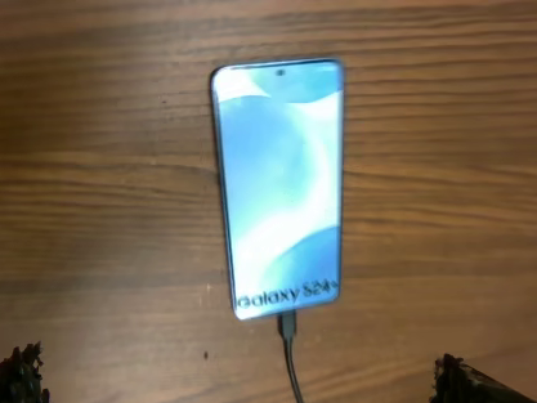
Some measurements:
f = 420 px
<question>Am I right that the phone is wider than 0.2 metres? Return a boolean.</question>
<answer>False</answer>
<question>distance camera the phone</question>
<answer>0.232 metres.</answer>
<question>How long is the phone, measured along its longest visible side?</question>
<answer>0.157 metres.</answer>
